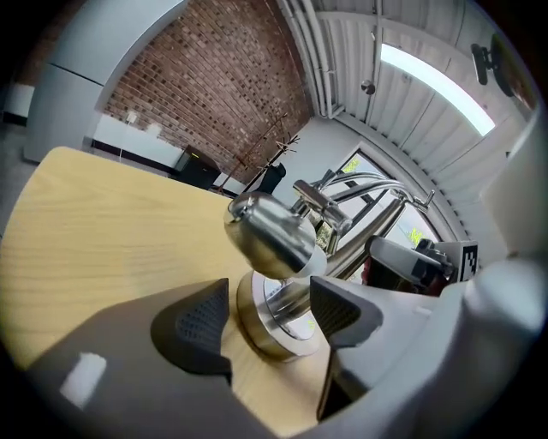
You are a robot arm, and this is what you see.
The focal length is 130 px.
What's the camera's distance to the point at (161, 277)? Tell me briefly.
The depth of the point at (161, 277) is 9.7 centimeters.
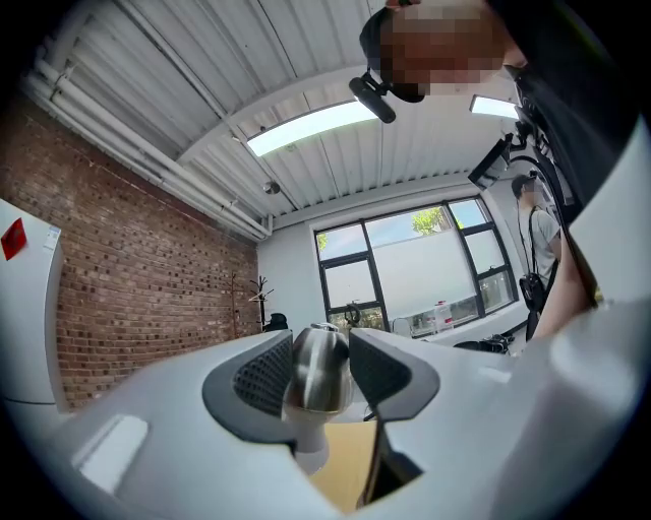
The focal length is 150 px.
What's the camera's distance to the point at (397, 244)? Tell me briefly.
The depth of the point at (397, 244) is 253.7 centimeters.
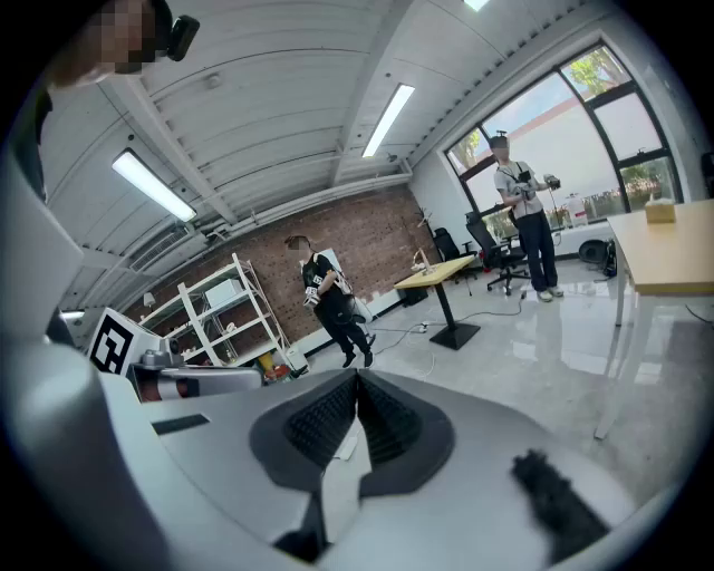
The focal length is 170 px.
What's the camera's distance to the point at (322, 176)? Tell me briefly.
The depth of the point at (322, 176) is 278.5 centimeters.
